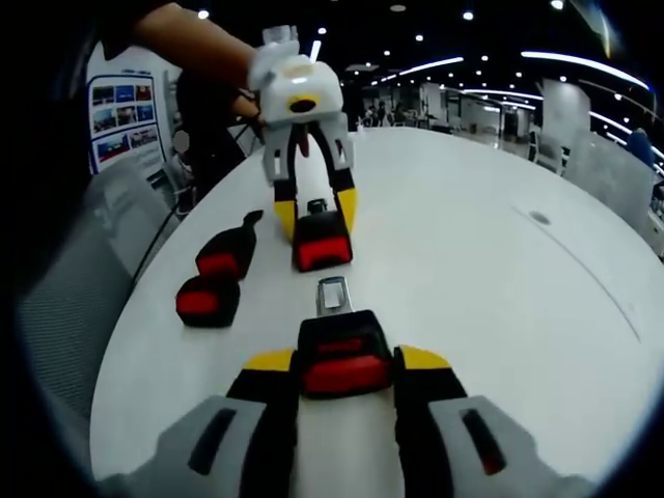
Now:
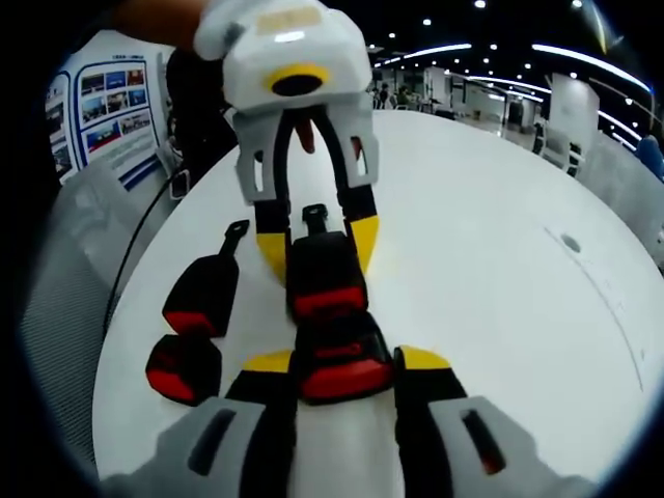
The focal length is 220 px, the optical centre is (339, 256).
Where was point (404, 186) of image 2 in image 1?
[389, 183]
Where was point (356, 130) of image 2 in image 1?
[338, 135]
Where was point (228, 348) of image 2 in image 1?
[246, 286]
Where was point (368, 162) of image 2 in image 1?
[347, 154]
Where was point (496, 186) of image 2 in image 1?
[472, 180]
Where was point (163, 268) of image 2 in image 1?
[187, 246]
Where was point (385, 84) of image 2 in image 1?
[382, 102]
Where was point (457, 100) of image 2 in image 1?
[452, 114]
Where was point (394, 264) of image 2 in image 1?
[376, 229]
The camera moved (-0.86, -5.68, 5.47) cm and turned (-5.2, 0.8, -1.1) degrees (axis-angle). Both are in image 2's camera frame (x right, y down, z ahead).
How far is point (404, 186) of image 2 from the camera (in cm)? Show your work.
Match in image 1: (389, 183)
Lens distortion: small
Corrected for the turn = (389, 183) rotated by (5.2, -0.8, 1.1) degrees = (389, 161)
Shift in y = 161 - 186 = -25 px
Pixels from centre = 161 - 256 = -95 px
Depth = (focal length × move down - pixels from centre × move ahead) / shift = (220 × (-5.68) - (-95) × 5.47) / (-25) = (-1249.6 - (-519.65)) / (-25) = -729.95 / (-25) = 29.2 cm
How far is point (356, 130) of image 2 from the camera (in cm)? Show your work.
Match in image 1: (338, 135)
Lens distortion: too large to triangulate
Estimated depth ≈ 12.3 cm
